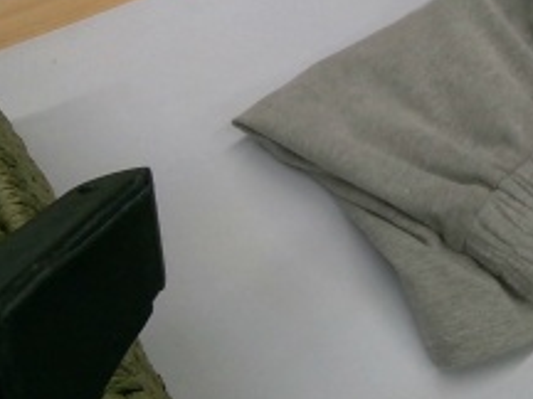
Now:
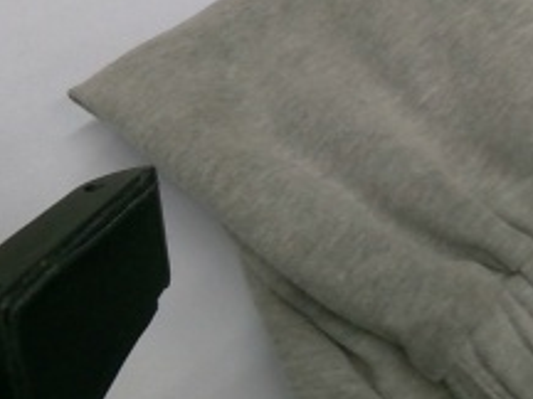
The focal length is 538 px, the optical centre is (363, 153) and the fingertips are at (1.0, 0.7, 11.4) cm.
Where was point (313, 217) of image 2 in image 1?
[387, 166]
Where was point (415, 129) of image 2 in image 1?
[433, 128]
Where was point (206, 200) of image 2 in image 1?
[327, 163]
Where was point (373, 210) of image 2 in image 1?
[417, 165]
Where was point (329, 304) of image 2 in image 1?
[401, 206]
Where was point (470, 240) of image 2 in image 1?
[470, 174]
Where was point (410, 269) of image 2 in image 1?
[442, 185]
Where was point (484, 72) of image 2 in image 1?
[467, 96]
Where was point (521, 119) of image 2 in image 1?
[490, 117]
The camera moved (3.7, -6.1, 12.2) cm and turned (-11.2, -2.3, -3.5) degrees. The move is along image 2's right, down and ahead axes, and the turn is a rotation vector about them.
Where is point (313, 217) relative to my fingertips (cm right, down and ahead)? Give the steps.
In image 1: (387, 166)
Lens distortion: small
Without the rotation = (387, 166) rotated by (11.2, 2.3, 3.5) degrees = (412, 62)
Disparity in y = 62 - 217 = -155 px
Pixels from centre = 62 - 153 = -91 px
Depth = (focal length · move down - pixels from centre · move ahead) / disparity = (538 · (-6.1) - (-91) · 12.2) / (-155) = (-3281.8 - (-1110.2)) / (-155) = -2171.6 / (-155) = 14.0 cm
Right of the camera = (x - centre x) · depth / focal length = (313 - 363) · 14.0 / 538 = -1.3 cm
Down from the camera = (y - centre y) · depth / focal length = (217 - 153) · 14.0 / 538 = 1.7 cm
Offset = (right, down, depth) - fingertips = (-1.3, 1.7, 14.0) - (1.0, 0.7, 11.4) = (-2.3, 1.0, 2.6) cm
Between the fingers? no
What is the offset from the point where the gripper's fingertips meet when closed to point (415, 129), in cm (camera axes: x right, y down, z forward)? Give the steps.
In image 1: (433, 128)
Lens distortion: small
Without the rotation = (433, 128) rotated by (11.2, 2.3, 3.5) degrees = (462, 25)
Disparity in y = 25 - 129 = -104 px
Pixels from centre = 25 - 153 = -128 px
Depth = (focal length · move down - pixels from centre · move ahead) / disparity = (538 · (-6.1) - (-128) · 12.2) / (-104) = (-3281.8 - (-1561.6)) / (-104) = -1720.2 / (-104) = 16.5 cm
Right of the camera = (x - centre x) · depth / focal length = (415 - 363) · 16.5 / 538 = 1.6 cm
Down from the camera = (y - centre y) · depth / focal length = (129 - 153) · 16.5 / 538 = -0.7 cm
Offset = (right, down, depth) - fingertips = (1.6, -0.7, 16.5) - (1.0, 0.7, 11.4) = (0.6, -1.4, 5.1) cm
Between the fingers? no
